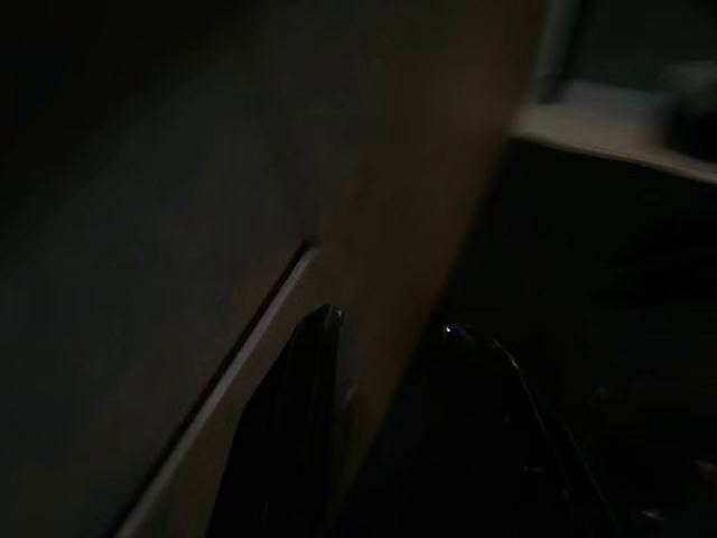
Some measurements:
How far does the camera sit from the surface at column 538, row 405? Use centimeters.
8.1 cm.
How far does the camera sit from the surface at column 333, row 318? Use centimeters.
10.3 cm.
How far are the surface at column 538, row 405 and the surface at column 333, row 318 from each other? Use centimeters.
4.6 cm.
